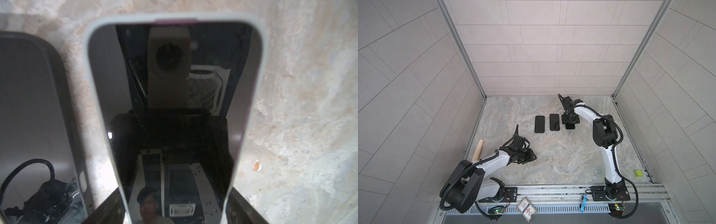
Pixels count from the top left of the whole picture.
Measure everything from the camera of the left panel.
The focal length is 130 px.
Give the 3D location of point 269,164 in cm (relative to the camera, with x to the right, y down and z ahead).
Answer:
(9.1, 3.8, 11.7)

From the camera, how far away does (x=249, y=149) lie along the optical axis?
0.11 m

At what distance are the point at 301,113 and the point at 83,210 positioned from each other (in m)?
0.20

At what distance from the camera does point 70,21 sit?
79 millimetres

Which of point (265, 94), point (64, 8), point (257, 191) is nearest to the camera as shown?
point (64, 8)

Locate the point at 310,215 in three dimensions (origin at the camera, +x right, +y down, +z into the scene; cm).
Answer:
(15.4, 9.8, 13.9)

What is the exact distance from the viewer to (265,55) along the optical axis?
90 millimetres

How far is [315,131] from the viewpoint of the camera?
0.358ft

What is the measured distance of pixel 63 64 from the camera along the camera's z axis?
0.278 feet

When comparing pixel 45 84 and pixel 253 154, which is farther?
pixel 253 154

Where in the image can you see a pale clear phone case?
[89, 57]

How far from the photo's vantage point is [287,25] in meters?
0.09

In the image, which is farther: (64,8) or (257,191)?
(257,191)

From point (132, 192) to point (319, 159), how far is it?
0.554 ft

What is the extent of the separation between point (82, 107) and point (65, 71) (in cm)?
2.4

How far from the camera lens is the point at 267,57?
0.296 feet

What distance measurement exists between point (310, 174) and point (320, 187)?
0.074ft

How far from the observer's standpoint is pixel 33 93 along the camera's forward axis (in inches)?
3.17
